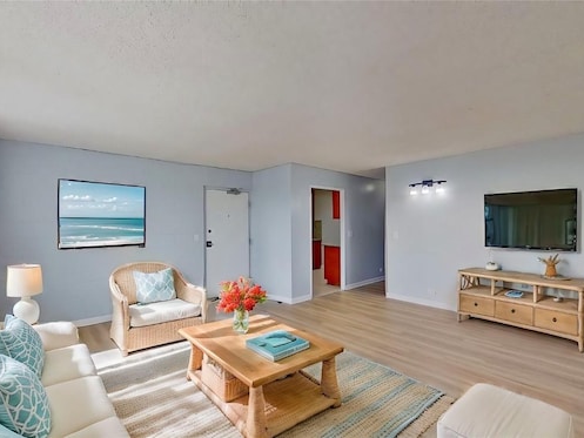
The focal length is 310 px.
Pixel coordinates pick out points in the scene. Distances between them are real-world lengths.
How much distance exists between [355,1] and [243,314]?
221 cm

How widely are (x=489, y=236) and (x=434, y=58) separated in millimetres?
3198

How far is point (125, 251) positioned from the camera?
175 inches

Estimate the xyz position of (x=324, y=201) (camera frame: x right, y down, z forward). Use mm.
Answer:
(798, -426, 7450)

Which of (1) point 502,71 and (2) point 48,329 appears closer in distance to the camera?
(1) point 502,71

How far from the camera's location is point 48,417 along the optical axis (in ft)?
4.65

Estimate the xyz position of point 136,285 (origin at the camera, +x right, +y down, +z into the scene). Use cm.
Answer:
(-182, 79, 367)

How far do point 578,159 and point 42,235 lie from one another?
6.44 metres

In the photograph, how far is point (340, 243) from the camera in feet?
20.8

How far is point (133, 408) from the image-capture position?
88.6 inches

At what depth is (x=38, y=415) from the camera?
1.35 m

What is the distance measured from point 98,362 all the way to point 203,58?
2907 millimetres

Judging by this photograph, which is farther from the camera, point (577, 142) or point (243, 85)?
point (577, 142)

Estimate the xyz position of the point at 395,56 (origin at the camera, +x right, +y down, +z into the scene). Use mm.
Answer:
(630, -985, 1875)

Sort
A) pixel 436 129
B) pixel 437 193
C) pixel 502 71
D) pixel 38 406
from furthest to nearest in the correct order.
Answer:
pixel 437 193 > pixel 436 129 > pixel 502 71 > pixel 38 406

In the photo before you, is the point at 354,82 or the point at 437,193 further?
the point at 437,193

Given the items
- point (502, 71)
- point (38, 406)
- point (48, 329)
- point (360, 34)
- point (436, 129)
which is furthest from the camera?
point (436, 129)

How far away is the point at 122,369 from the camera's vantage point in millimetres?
2851

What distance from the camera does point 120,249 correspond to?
440 cm

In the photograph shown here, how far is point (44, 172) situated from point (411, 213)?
5.24m

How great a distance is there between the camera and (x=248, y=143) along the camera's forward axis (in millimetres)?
3869

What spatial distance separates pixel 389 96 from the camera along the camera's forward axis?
245cm

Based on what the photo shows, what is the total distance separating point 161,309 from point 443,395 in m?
2.81
